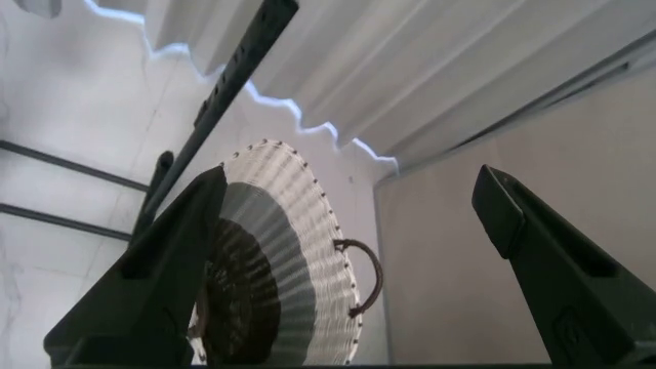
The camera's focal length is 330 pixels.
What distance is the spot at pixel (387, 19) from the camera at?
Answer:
Somewhere near 99.9 cm.
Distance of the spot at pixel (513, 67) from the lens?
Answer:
That's 111.9 cm.
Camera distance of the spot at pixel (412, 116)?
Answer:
Depth: 135.9 cm.
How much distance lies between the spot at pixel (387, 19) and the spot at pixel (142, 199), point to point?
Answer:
I'd say 87.0 cm.
